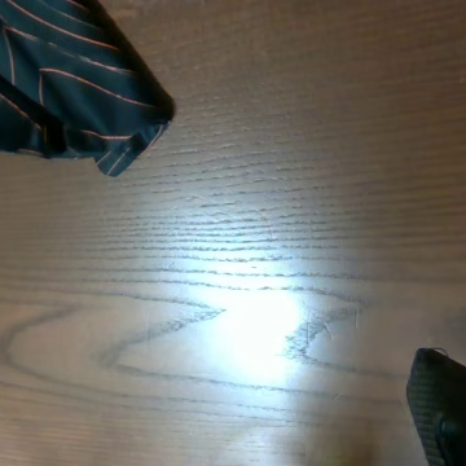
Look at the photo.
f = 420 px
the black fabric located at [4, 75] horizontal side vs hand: Left.
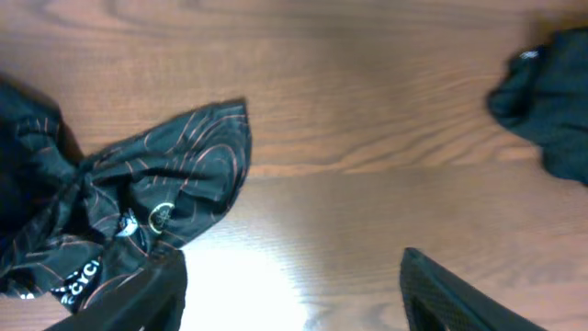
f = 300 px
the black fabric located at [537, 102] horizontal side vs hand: Right.
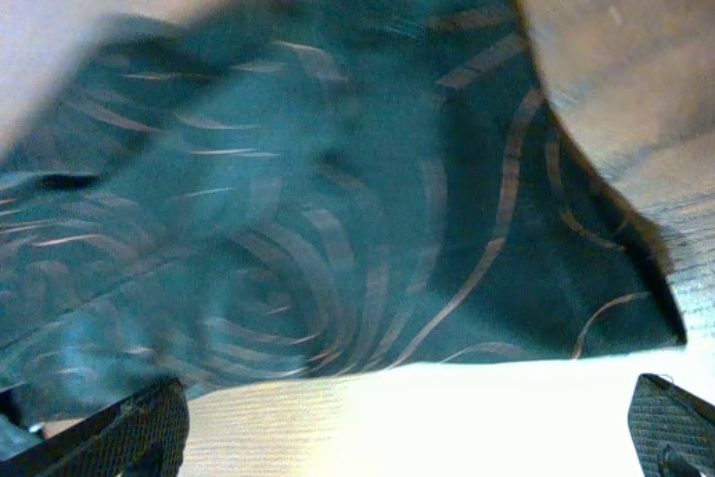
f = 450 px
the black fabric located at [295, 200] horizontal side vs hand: Left.
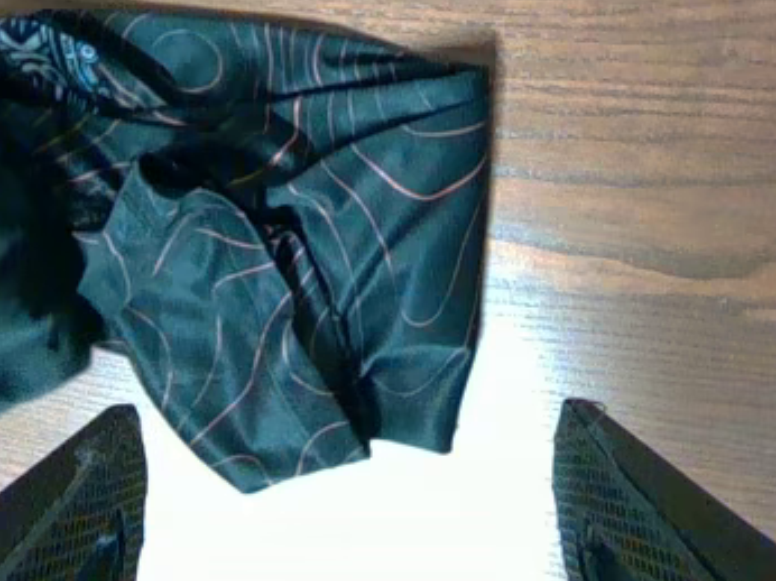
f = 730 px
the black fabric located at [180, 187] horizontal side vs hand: Left.
